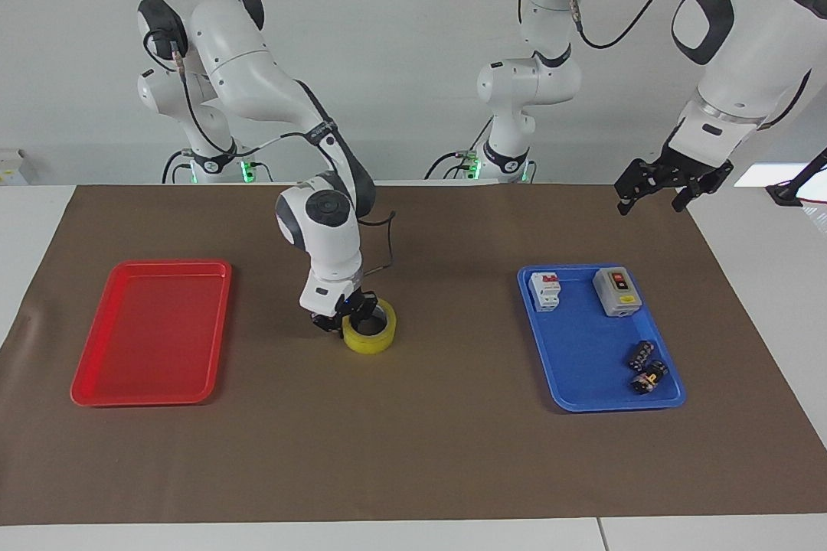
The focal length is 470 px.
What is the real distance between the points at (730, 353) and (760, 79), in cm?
68.1
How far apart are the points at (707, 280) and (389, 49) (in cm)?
117.4
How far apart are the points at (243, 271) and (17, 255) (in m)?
0.525
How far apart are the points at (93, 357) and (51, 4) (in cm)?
118.9
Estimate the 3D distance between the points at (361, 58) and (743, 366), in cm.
138.7
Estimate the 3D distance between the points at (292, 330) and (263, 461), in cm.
26.7
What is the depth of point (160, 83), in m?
1.055
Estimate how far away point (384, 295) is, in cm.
104.6
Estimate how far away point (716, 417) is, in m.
0.900
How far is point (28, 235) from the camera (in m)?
1.128
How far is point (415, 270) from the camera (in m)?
1.087
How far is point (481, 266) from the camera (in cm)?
109.8
